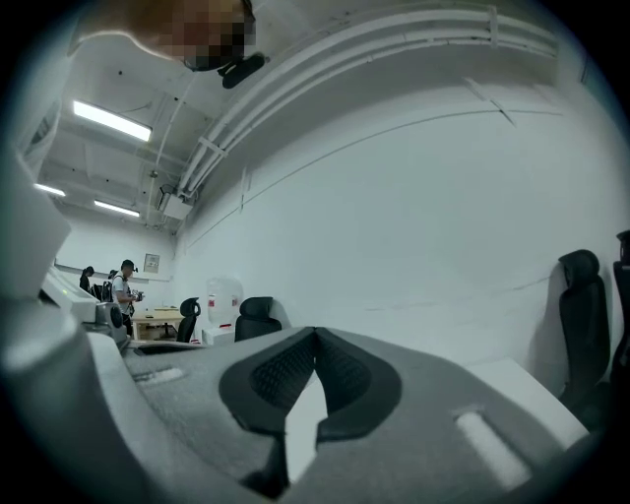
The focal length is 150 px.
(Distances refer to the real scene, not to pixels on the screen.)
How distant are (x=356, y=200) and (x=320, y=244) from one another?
1.143 feet

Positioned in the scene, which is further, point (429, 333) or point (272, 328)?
point (272, 328)

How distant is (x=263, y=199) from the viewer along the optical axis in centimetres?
134.3

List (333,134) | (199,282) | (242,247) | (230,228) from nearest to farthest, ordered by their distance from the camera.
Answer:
1. (333,134)
2. (242,247)
3. (230,228)
4. (199,282)

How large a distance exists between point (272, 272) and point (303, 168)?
87.4 centimetres

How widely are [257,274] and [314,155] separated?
1.103m

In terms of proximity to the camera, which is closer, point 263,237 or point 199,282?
point 263,237

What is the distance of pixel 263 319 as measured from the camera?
92.0 centimetres

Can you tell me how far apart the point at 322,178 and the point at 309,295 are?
0.814 m

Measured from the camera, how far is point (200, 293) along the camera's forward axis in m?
1.861

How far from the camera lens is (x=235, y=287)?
49.97 inches

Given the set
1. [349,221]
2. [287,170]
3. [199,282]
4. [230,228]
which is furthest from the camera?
[199,282]

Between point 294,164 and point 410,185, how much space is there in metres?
0.966

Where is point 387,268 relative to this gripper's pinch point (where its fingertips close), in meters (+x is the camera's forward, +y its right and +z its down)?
(0.585, 0.364, 0.029)

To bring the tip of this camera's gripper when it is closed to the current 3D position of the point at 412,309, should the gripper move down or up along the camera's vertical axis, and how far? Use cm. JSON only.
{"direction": "down", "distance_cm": 21.5}

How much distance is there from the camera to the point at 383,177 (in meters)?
0.775

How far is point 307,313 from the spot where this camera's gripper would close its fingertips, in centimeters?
84.4

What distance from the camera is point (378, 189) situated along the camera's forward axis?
782 mm

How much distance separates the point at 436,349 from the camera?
48.7cm

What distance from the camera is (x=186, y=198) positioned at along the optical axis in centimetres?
228.5

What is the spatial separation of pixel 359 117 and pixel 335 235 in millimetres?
1031

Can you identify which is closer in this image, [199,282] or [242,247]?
[242,247]

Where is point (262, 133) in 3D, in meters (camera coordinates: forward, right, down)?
(1.772, -0.771, -1.731)

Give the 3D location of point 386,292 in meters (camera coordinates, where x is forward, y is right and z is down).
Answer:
(0.672, 0.347, 0.201)

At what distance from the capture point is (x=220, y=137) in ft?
4.068

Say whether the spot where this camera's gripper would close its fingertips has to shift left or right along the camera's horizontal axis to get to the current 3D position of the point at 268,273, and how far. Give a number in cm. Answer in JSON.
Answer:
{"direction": "left", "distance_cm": 35.8}

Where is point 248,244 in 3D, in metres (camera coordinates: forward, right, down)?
(1.335, -0.628, -0.067)
